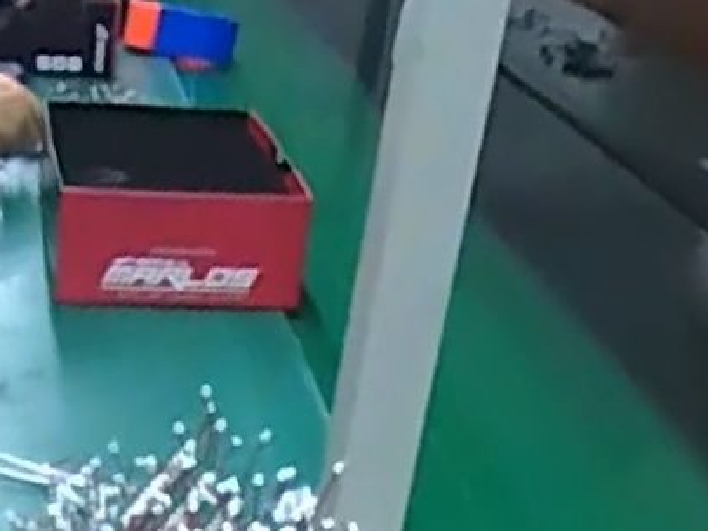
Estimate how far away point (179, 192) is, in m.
1.093
